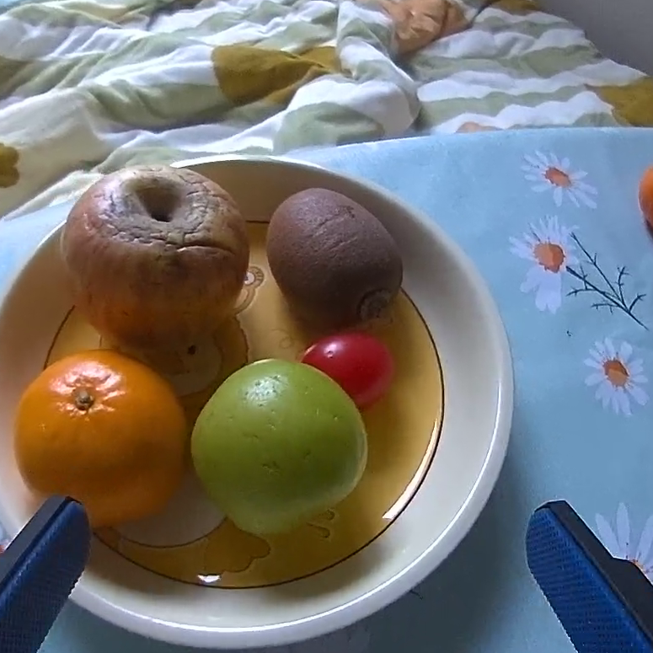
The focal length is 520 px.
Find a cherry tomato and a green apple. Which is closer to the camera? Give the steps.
Cherry tomato: at (350, 366), depth: about 17.8 cm
Green apple: at (279, 445), depth: about 13.9 cm
Comparison: 13.9 < 17.8
Closer to the camera: green apple
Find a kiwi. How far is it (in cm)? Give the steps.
Pixel: (334, 259)
Edges: (279, 287), (386, 228)
Size in the image = sqrt((386 - 279)^2 + (287 - 228)^2) = 122 px
Actual size: about 4.8 cm
Distance from the camera = focal length * actual size / size in the image = 520 * 4.8 / 122 = 20.5 cm
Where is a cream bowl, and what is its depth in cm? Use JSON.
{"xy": [484, 344], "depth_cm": 18.5}
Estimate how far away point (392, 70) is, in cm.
55.8
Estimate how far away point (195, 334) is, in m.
0.18
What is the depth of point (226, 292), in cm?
17.4
